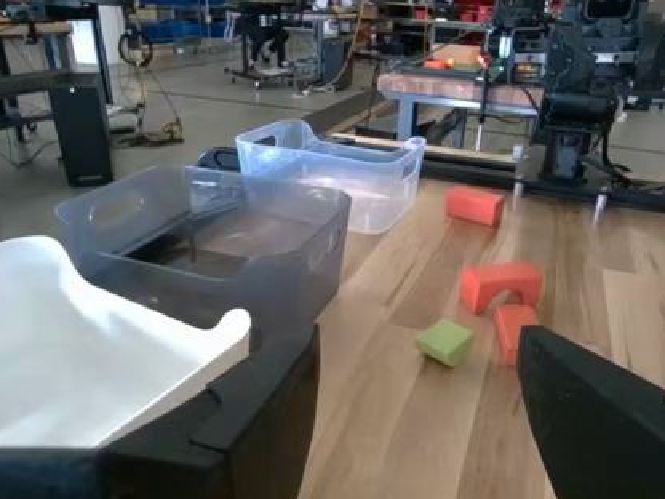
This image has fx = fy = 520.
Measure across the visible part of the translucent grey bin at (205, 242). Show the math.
True size ≈ 21.3 cm
Opposite edges: (65, 228), (338, 267)
Size in pixels = sqrt((338 - 65)^2 + (267 - 228)^2) = 276 px
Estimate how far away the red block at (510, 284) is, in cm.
43.5
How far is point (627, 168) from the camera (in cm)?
70.2
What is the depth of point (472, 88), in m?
1.682
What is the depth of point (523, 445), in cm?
30.7
